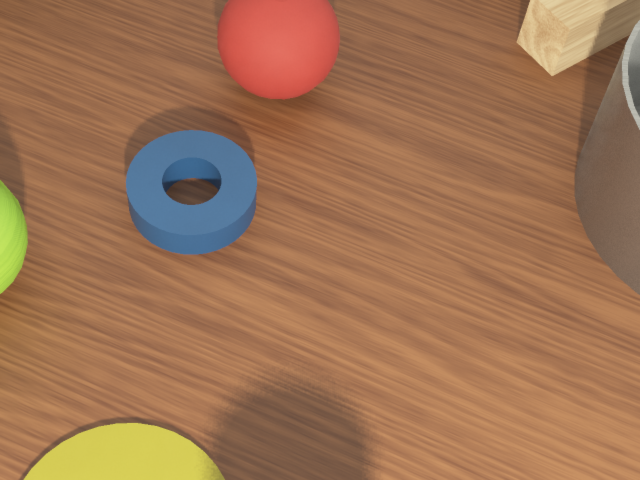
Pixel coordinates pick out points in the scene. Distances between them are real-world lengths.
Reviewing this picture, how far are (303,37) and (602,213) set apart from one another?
18.9 cm

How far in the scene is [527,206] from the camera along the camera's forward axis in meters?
0.59

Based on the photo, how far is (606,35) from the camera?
0.65m

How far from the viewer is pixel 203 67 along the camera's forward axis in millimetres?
626

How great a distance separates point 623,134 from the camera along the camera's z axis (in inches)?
20.31

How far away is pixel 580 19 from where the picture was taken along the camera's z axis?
2.018ft

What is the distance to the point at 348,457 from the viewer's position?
1.626 ft

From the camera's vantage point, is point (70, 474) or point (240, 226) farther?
point (240, 226)

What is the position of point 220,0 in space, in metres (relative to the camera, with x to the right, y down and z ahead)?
(-0.064, -0.153, 0.659)

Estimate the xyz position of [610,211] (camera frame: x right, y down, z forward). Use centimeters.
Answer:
(15.4, -1.5, 54.6)

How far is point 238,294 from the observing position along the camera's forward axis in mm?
541

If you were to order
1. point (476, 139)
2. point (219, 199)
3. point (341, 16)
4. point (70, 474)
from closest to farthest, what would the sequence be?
point (70, 474)
point (219, 199)
point (476, 139)
point (341, 16)

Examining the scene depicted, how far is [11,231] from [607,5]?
37.4 centimetres

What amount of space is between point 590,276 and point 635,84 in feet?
0.41

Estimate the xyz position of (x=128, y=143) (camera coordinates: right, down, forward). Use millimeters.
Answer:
(-110, -55, 590)

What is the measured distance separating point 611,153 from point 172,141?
9.28 inches

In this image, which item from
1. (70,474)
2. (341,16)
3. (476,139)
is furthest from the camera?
(341,16)

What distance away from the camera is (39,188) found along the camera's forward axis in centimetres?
56.8

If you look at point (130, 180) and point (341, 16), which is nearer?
point (130, 180)

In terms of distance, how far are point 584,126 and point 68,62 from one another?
1.032 ft

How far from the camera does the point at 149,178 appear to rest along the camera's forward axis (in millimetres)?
554

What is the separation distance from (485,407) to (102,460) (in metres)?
0.19

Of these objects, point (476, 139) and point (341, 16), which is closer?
point (476, 139)
